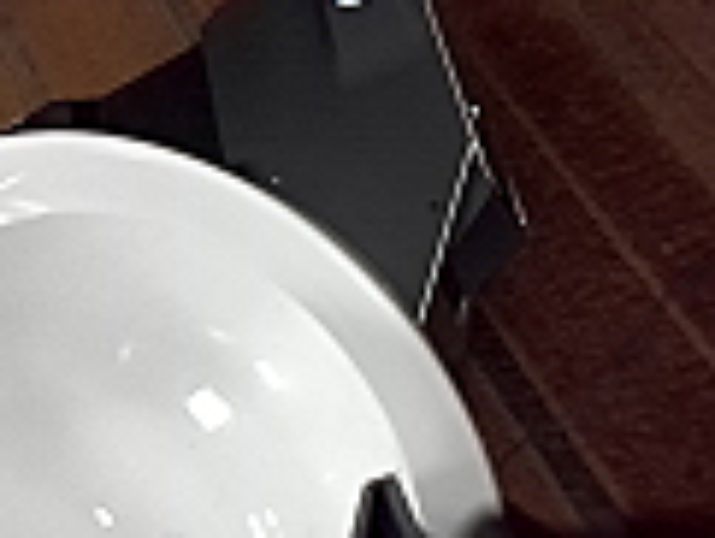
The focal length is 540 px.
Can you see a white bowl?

Yep.

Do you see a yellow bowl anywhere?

Nope.

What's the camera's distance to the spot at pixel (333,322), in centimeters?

About 15 centimetres.

